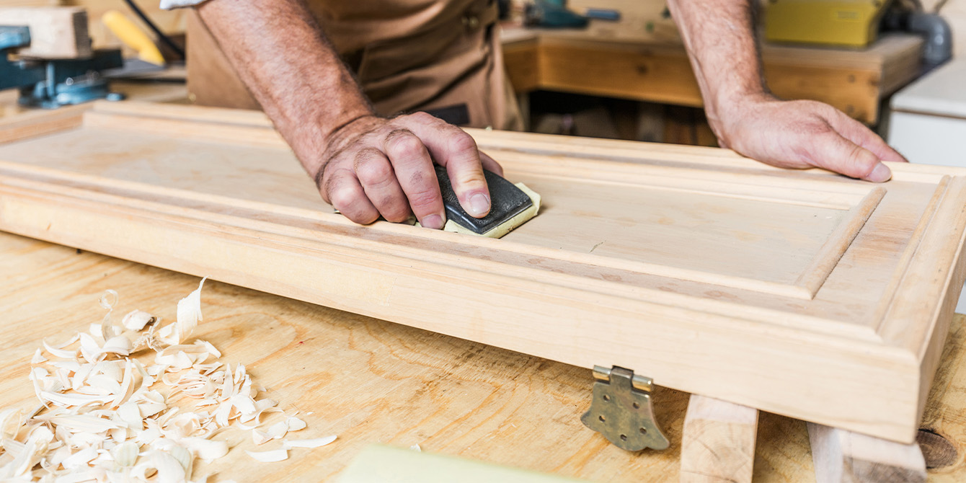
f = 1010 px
the brass hinge how wide
Report lengths in cm. Round it. Tell me briefly.
Answer: roughly 5 centimeters
Report the depth value at the brass hinge. Report lengths in cm. Round it. Tell me briefly.
Answer: 49 centimeters or so.
distance from camera to the sanding block at 500,206 (cm)? Round it. Answer in a sentence.
Answer: I'd say 60 centimeters.
